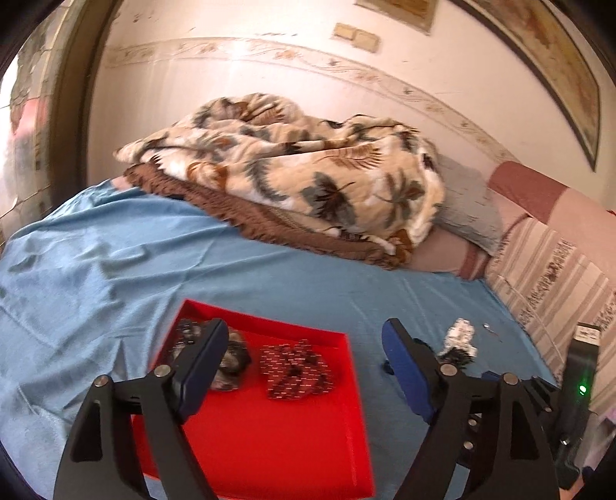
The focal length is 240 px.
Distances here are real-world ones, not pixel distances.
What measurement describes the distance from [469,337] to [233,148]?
702 mm

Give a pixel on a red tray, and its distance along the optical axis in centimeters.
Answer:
[270, 442], 19.4 centimeters

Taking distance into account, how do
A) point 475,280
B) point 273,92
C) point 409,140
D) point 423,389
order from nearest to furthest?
point 423,389
point 409,140
point 273,92
point 475,280

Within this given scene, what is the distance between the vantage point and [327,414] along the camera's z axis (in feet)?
0.80

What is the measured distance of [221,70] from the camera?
618 mm

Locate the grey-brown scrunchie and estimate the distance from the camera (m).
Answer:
(235, 362), 0.231 m

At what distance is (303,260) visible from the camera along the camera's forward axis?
538 mm

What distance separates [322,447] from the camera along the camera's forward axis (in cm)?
20.4

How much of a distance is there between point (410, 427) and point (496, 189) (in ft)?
3.48

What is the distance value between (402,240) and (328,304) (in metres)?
0.33

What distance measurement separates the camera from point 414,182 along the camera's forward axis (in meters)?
0.55

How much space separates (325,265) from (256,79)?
696mm

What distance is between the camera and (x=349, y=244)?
1.939ft

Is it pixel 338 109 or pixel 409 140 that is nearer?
pixel 409 140

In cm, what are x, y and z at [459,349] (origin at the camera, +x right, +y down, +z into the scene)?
(29.1, 17.4, 35.7)

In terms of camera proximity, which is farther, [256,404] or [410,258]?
[410,258]

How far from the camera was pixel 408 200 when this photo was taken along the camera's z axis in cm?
56.6

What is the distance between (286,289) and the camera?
436 millimetres

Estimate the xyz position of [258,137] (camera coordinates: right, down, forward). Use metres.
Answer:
(-0.132, -0.332, 0.584)
